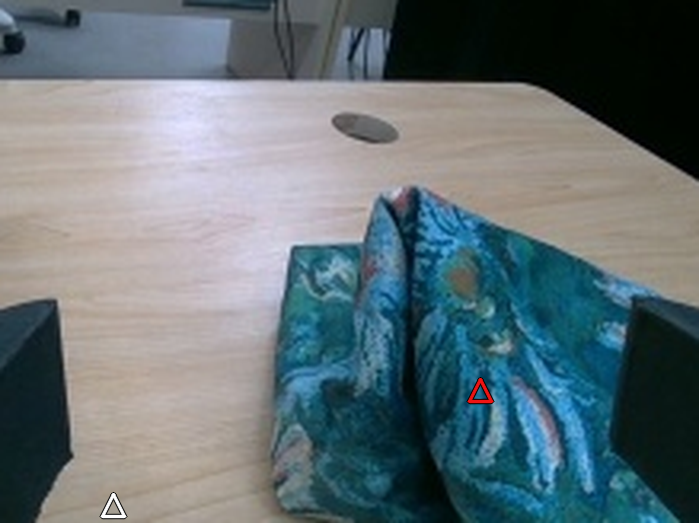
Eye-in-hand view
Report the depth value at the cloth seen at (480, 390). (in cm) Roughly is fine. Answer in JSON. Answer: {"answer_cm": 19}
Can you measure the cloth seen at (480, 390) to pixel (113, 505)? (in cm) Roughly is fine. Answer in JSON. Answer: {"answer_cm": 12}
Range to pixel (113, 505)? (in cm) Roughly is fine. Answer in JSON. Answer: {"answer_cm": 21}
